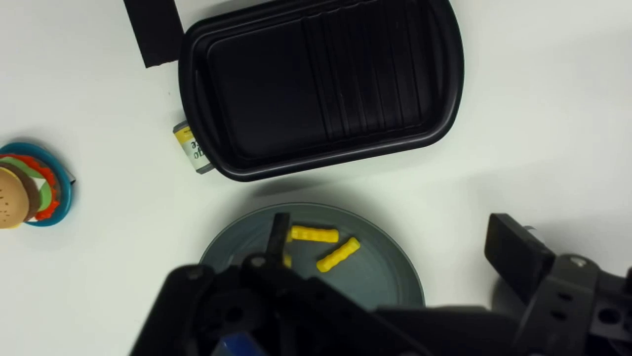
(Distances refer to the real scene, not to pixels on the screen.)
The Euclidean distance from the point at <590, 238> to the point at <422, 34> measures 27 cm.
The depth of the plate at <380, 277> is 40 cm.
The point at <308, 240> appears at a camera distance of 40 cm.
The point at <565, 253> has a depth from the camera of 38 cm.
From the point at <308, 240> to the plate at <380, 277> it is 9 cm.
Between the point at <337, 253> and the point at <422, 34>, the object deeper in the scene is the point at <337, 253>.
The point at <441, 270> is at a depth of 40 cm.
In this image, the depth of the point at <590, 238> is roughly 38 cm.
